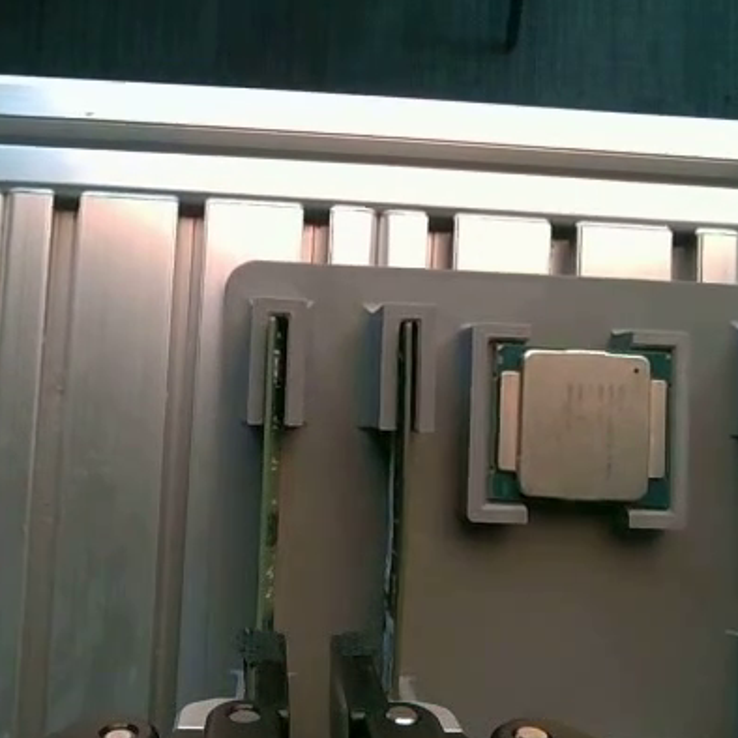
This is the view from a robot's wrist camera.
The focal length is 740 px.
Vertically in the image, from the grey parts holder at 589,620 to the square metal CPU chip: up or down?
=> up
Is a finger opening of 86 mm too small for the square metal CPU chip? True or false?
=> false
